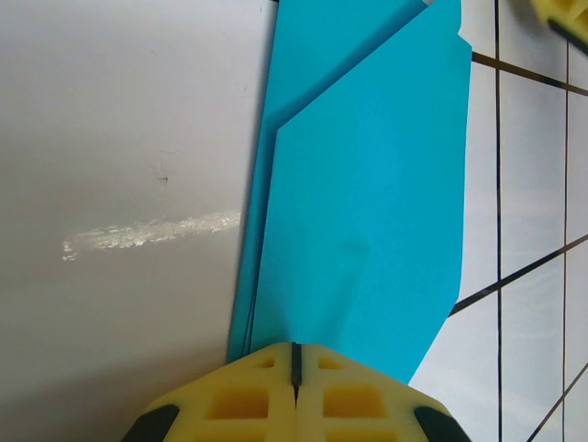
Could you estimate how far the spot at pixel (200, 45) is from the camera? I need it in meters. Leave out the unit.
0.08
Which lies at a shorter distance from the camera: the spot at pixel (206, 184) or the spot at pixel (334, 208)?
spot at pixel (206, 184)
The spot at pixel (43, 438) vs the spot at pixel (471, 405): is the first one nearer the camera? (Y/N)
Y
From the viewpoint of this shot, is the spot at pixel (355, 411) under 0.095m away? (Y/N)
Y
how far away is the spot at pixel (213, 375) from the camera in this shot
I need it in meters. Leave out the unit.
0.07
